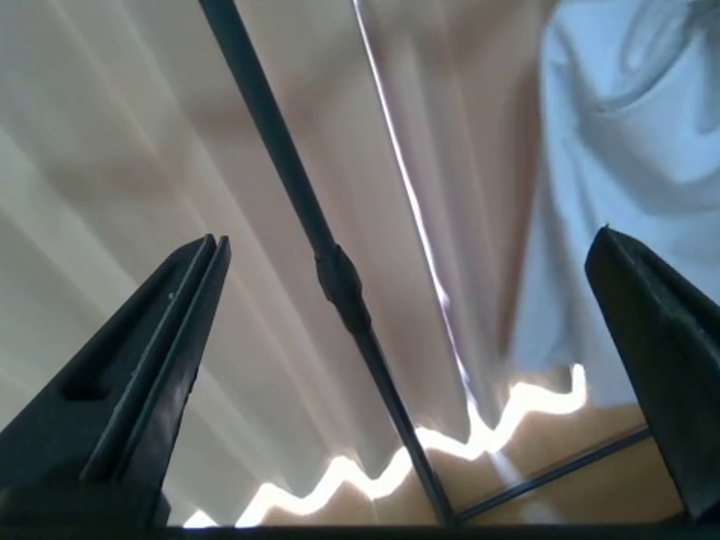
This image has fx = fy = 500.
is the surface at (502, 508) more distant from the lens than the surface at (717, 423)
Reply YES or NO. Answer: YES
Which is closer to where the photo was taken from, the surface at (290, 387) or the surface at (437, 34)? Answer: surface at (437, 34)
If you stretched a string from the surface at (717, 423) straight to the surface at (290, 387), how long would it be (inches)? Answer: 33.7
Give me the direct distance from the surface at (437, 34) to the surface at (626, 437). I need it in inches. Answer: 36.2
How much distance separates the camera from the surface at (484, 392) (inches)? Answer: 40.5
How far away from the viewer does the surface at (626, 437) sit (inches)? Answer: 40.9
